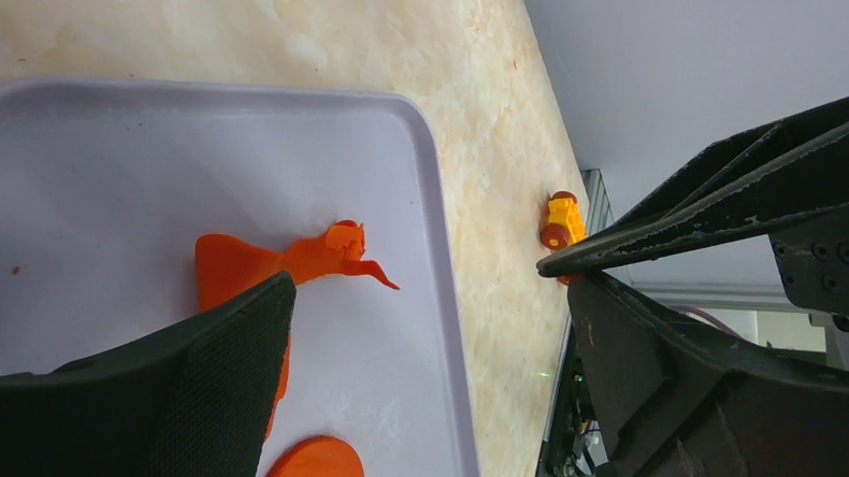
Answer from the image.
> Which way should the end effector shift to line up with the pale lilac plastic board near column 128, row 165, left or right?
left
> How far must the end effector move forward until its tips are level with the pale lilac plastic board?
approx. 1.1 inches
